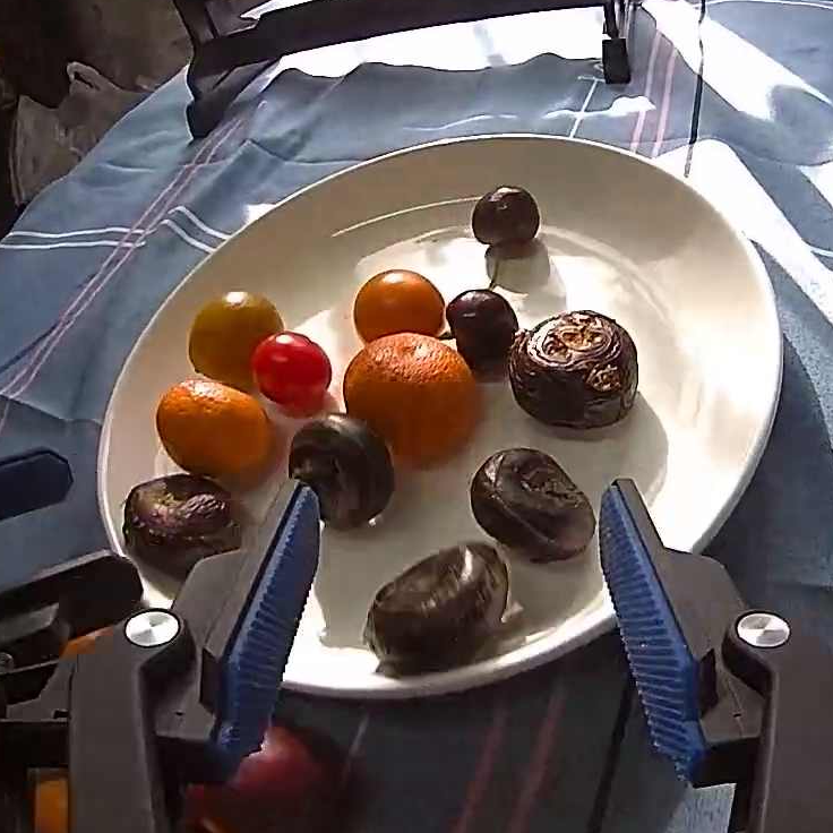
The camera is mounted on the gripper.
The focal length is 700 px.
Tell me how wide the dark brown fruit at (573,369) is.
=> 0.043 m.
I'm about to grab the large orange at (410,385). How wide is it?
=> 0.045 m.
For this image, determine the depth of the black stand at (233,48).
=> 0.554 m.
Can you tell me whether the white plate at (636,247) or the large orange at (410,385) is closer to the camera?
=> The large orange.
